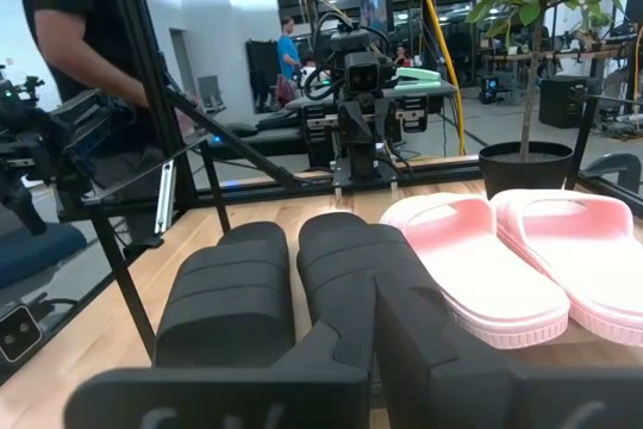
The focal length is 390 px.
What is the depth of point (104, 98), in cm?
87.9
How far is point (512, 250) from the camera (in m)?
0.361
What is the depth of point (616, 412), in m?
0.036
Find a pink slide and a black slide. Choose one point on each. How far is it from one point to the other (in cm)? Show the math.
Pink slide: pixel (566, 228), depth ~ 34.9 cm
Black slide: pixel (228, 328), depth ~ 26.3 cm
Gap in the image plane ~ 29.0 cm
Depth gap = 34.9 - 26.3 = 8.6 cm
Distance = sqrt(gap in the image plane**2 + depth gap**2) = sqrt(29.0**2 + 8.6**2) = 30.2 cm
